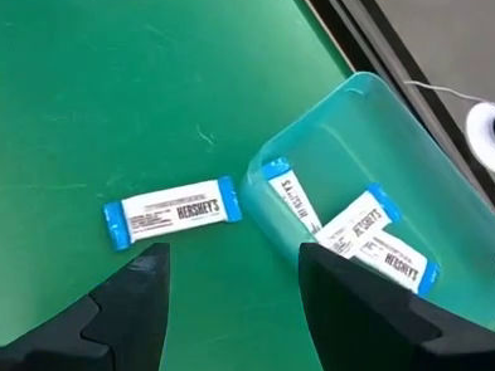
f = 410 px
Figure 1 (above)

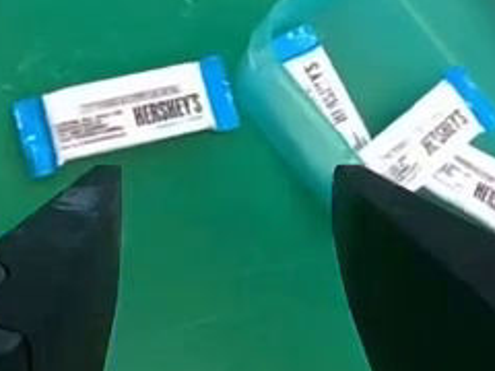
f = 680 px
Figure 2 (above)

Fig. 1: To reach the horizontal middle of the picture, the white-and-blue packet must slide right.
